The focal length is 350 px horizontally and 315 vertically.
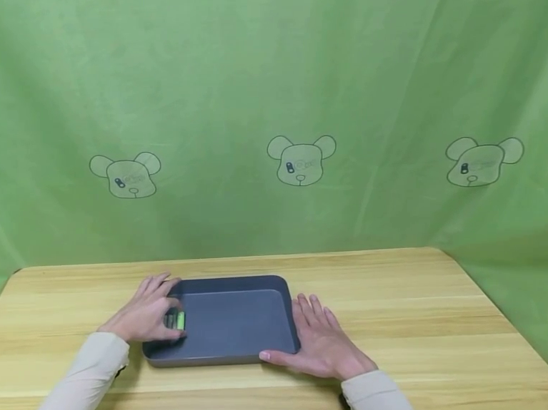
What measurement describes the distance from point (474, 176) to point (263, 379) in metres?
0.557

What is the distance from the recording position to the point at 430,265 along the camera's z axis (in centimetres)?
81.9

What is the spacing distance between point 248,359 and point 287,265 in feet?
0.857

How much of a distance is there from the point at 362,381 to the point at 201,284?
368 millimetres

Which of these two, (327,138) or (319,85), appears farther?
(327,138)

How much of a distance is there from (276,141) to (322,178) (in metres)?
0.132

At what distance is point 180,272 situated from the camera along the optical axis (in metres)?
0.746

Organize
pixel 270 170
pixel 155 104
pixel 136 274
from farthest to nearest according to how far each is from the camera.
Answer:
pixel 136 274 → pixel 270 170 → pixel 155 104

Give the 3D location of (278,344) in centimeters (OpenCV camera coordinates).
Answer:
(0.6, 27.2, 61.5)

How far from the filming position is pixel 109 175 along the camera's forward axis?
584 millimetres

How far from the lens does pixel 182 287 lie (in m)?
0.724

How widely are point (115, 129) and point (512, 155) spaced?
2.259 feet

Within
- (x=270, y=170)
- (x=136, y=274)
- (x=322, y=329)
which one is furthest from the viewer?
(x=136, y=274)

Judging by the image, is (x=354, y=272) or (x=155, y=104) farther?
(x=354, y=272)

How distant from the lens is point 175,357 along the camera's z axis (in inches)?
22.66

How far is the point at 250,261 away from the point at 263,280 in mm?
100

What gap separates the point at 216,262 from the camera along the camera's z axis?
0.804m

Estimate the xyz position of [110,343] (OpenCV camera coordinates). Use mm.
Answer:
(-233, 222, 465)

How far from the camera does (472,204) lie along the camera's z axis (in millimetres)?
757

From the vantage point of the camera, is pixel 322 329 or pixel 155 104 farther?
pixel 322 329

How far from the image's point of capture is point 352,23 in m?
0.510

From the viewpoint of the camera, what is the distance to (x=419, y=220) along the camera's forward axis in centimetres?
80.2

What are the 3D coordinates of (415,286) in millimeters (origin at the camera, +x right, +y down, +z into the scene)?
(280, 184, 759)
